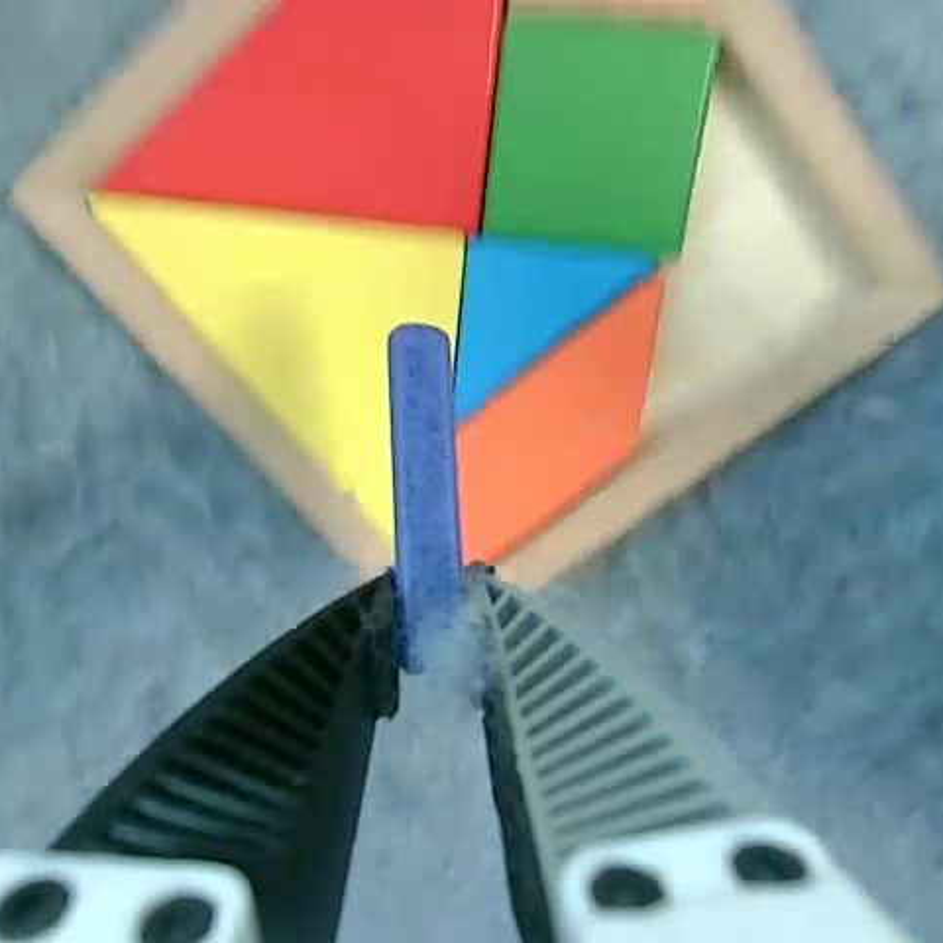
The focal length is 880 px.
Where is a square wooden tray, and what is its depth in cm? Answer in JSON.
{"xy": [896, 295], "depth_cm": 15.9}
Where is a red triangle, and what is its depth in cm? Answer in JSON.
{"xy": [338, 109], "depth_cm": 15.3}
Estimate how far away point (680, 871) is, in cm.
7.5
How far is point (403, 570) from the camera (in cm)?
12.7
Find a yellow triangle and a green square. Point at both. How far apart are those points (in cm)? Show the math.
Yellow triangle: at (299, 325), depth ≈ 16.7 cm
Green square: at (602, 128), depth ≈ 15.1 cm
Gap in the image plane ≈ 6.2 cm
Depth gap = 16.7 − 15.1 = 1.6 cm
Total distance = √(gap in the image plane² + depth gap²) = √(6.2² + 1.6²) = 6.4 cm
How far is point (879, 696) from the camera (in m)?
0.196
